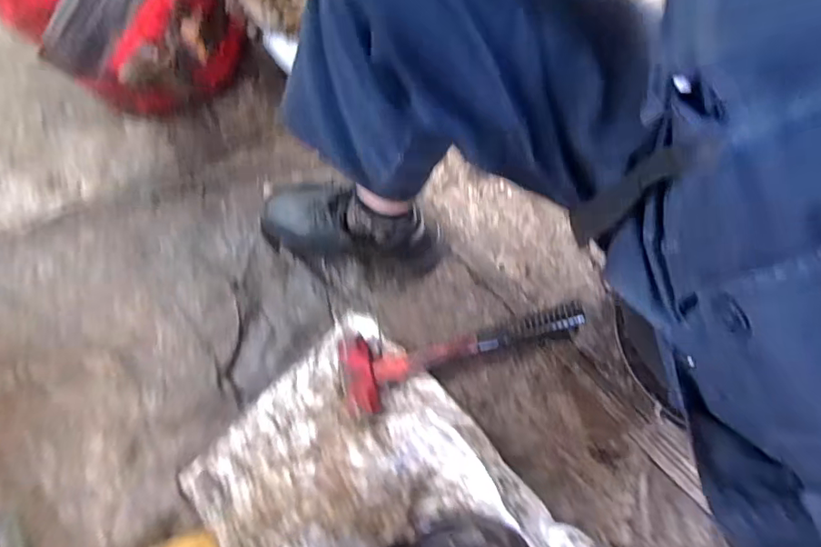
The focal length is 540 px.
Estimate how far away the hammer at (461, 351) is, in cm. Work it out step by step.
Opposite edges: (346, 393), (578, 303)
Real span across the line of sight: about 32.3 cm
Span in pixels = sqrt((578 - 346)^2 + (393 - 303)^2) = 249 px
Distance from the camera = focal length * real span / span in pixels = 540 * 32.3 / 249 = 70.0 cm
